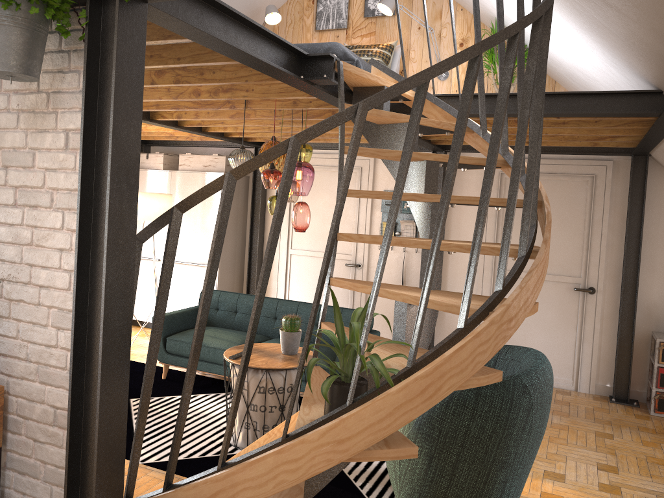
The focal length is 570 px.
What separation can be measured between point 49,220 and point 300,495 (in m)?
1.35

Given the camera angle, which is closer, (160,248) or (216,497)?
(216,497)

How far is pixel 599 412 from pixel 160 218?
15.2ft

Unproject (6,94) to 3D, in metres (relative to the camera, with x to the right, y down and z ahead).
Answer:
(-1.23, -0.49, 2.17)

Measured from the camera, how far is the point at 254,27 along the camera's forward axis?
8.56 ft

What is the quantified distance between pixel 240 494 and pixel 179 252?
5.31 metres

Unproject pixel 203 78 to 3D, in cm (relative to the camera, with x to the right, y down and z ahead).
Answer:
(-76, -86, 340)

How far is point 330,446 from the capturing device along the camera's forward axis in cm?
191

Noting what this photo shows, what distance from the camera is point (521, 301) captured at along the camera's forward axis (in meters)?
2.23

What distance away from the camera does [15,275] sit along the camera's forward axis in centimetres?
215

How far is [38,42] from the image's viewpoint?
1.88m

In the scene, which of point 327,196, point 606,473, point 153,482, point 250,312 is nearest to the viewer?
point 153,482

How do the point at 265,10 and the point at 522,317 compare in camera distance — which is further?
the point at 265,10

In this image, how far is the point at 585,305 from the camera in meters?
5.68

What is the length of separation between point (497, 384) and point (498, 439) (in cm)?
27

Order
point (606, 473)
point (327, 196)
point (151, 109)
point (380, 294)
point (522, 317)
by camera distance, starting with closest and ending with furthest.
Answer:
point (522, 317) < point (380, 294) < point (606, 473) < point (151, 109) < point (327, 196)

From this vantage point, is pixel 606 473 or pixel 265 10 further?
pixel 265 10

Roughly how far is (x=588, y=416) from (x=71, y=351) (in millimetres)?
4567

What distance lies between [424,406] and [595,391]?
4452 mm

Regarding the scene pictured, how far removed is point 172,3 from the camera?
2137 millimetres

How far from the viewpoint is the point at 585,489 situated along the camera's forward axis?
3.65 meters

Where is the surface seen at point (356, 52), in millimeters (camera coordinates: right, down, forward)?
(261, -1795, 6005)

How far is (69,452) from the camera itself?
1923 millimetres
